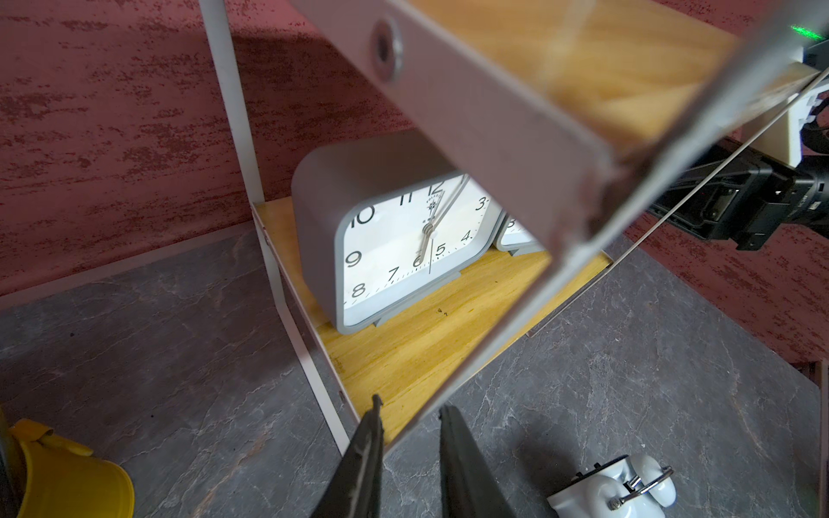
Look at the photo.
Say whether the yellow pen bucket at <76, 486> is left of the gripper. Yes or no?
Yes.
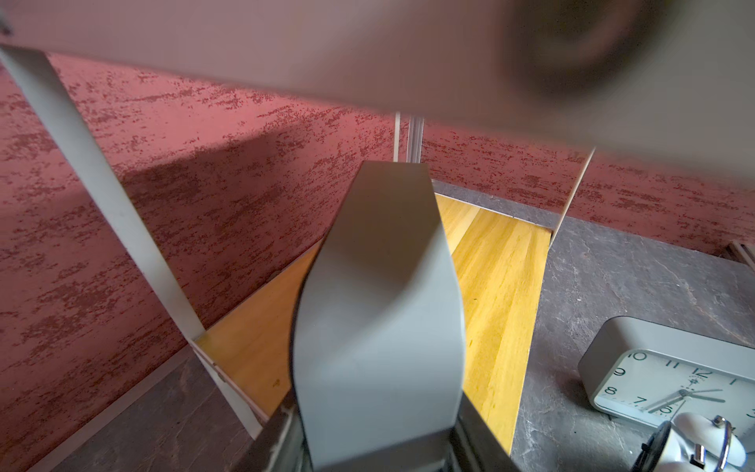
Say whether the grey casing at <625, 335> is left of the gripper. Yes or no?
No.
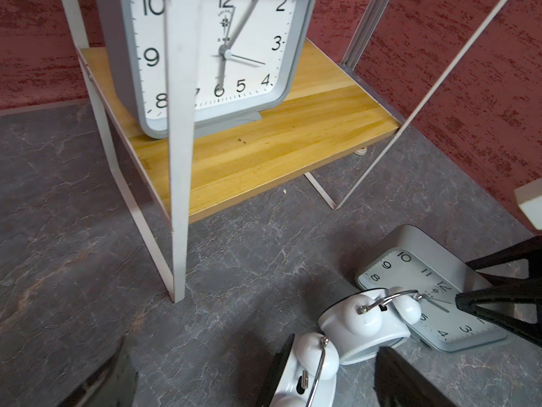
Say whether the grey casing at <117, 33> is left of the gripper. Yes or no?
Yes.
